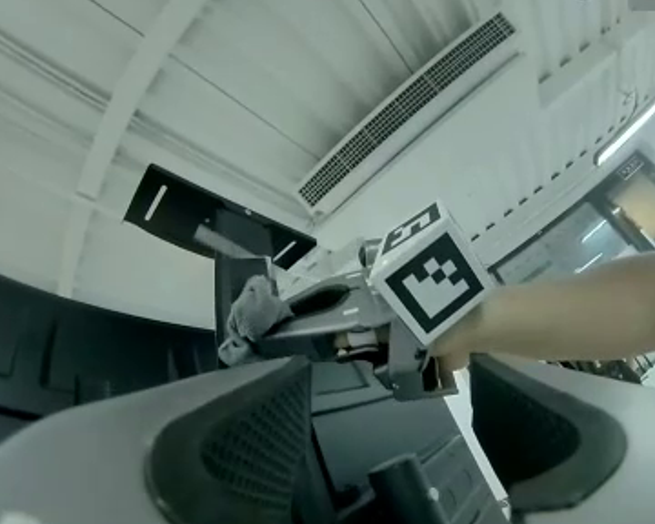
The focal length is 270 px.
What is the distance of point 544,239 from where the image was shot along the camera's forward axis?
293.4cm

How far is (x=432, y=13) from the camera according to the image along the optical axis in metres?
0.995

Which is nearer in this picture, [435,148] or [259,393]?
[259,393]

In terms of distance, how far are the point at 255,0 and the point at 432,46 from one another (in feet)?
3.061

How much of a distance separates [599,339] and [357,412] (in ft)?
1.174

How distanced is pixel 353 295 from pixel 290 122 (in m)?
1.425

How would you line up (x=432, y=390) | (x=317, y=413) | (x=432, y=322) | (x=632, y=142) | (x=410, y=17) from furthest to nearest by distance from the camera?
(x=632, y=142)
(x=410, y=17)
(x=317, y=413)
(x=432, y=390)
(x=432, y=322)

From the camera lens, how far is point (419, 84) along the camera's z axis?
1083 mm

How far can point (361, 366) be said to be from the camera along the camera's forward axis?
0.526 m

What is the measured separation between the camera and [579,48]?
1.138 metres

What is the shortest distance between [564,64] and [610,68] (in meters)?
0.593

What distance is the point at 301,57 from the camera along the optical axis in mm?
1115

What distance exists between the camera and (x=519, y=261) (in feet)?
10.283

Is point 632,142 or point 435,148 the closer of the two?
point 435,148

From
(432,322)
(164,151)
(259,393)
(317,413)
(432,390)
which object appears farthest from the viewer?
(164,151)

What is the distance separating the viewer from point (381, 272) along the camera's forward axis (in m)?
0.169

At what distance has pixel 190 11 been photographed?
761 mm

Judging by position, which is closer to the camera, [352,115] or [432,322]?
[432,322]

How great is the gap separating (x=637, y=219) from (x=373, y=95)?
358.1 cm

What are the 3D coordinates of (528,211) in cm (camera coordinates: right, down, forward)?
(248.7, -58.5, 280.6)

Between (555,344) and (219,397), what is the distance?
0.237 metres

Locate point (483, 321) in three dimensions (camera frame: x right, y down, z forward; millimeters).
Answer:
(121, 51, 196)

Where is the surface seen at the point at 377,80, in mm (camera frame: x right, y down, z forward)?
(237, -984, 1288)
